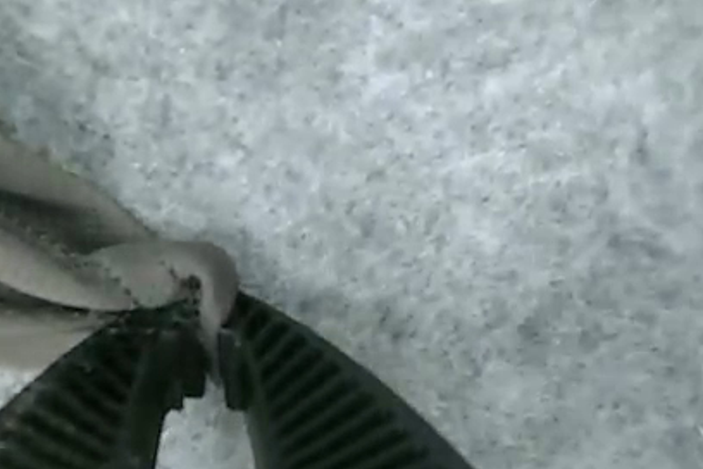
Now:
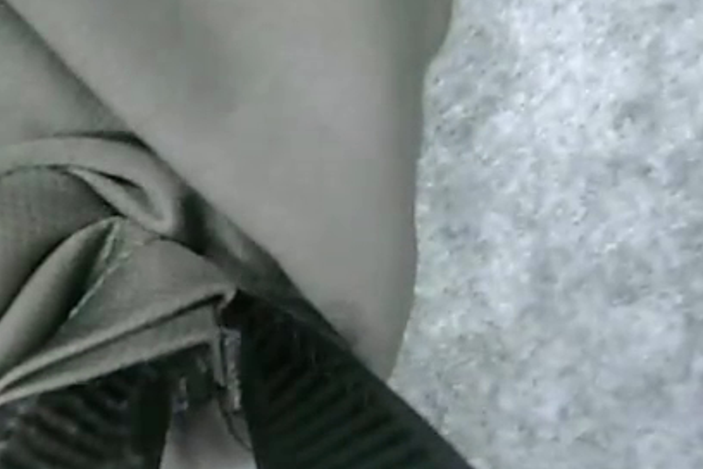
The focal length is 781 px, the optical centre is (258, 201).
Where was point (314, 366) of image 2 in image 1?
on the gripper
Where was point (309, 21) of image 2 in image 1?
out of view
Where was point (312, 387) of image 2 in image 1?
on the gripper
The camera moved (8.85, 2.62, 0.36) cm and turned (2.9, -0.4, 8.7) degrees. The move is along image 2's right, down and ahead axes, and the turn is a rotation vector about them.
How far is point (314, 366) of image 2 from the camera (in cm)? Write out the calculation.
Match in image 1: it moves with the camera, so can't triangulate
Depth by eye ≈ 10.8 cm
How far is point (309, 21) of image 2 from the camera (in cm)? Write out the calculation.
Match in image 1: out of view, so can't triangulate
Depth by eye ≈ 10.4 cm
